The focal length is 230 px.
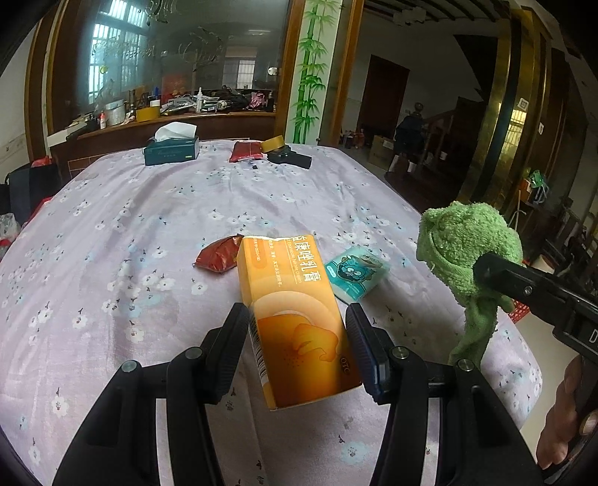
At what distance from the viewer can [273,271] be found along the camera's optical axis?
0.420 ft

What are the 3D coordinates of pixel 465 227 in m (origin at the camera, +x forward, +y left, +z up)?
(0.106, -0.097, 0.012)

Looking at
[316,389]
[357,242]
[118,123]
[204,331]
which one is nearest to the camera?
[316,389]

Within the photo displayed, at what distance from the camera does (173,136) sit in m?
0.486

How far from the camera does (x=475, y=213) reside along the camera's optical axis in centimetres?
10.5

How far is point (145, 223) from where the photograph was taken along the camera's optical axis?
28.6cm

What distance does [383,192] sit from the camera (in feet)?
1.602

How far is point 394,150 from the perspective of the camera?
286.4 cm

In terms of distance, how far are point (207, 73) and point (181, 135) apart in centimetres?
54.2

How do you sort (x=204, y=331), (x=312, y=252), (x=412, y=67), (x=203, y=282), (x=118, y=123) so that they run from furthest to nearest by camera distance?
(x=412, y=67), (x=118, y=123), (x=203, y=282), (x=204, y=331), (x=312, y=252)

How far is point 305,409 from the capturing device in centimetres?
14.4

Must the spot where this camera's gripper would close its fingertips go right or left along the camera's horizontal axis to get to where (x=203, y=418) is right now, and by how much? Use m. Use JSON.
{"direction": "left", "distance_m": 0.026}

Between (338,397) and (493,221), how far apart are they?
0.166 meters

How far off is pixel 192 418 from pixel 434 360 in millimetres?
223

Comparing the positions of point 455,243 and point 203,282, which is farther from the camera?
point 203,282

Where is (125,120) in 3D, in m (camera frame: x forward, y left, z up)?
(0.665, 0.742, 0.550)

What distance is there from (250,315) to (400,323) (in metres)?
0.175

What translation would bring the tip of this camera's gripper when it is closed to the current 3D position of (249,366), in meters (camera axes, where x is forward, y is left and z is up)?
(0.037, 0.039, -0.061)

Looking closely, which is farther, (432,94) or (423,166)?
(432,94)

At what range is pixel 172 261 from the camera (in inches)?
9.71

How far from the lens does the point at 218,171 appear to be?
0.467 metres

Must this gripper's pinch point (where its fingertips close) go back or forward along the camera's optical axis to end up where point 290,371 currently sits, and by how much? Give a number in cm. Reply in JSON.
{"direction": "back", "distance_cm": 3.6}

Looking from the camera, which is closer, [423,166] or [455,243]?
[455,243]

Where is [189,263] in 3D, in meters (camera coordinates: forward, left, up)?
(0.249, 0.127, -0.018)

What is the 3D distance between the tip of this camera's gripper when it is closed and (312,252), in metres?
0.035

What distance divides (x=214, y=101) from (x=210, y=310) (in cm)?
87.7

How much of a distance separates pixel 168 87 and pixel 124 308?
3.342 ft
